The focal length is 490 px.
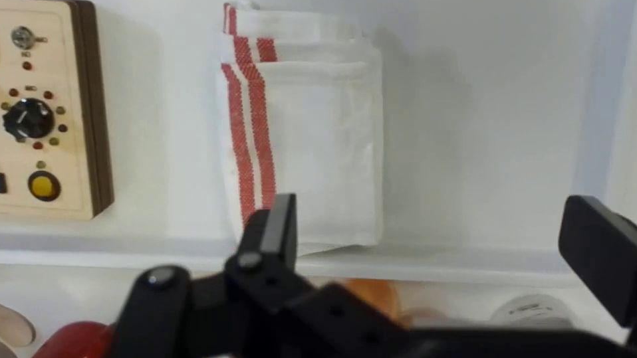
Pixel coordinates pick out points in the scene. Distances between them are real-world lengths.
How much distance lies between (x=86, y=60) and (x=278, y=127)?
13.5cm

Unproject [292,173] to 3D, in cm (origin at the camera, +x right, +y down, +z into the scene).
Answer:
(-1.7, -0.4, 32.8)

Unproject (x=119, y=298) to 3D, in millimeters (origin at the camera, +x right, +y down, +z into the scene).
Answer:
(-162, 97, 408)

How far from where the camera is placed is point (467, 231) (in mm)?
357

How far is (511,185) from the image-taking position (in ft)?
1.119

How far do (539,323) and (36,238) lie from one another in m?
0.387

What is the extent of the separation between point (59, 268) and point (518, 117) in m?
0.370

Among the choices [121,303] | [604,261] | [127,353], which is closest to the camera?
[127,353]

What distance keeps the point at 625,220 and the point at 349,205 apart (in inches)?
8.68

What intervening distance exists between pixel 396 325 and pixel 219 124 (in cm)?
24.6

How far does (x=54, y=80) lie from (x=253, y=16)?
14.3cm

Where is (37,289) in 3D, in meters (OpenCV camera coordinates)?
(-0.230, 0.090, 0.414)

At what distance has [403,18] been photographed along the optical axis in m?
0.309

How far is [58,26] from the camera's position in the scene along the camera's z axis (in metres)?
0.304

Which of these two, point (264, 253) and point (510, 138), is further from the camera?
point (510, 138)

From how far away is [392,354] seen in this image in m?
0.081

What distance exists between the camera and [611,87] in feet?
0.996

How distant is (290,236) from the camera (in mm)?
132

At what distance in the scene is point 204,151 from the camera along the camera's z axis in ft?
1.164

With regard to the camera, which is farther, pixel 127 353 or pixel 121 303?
pixel 121 303

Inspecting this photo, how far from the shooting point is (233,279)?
111 mm

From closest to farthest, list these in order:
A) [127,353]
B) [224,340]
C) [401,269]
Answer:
[127,353], [224,340], [401,269]

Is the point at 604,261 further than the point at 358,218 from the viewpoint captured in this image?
No
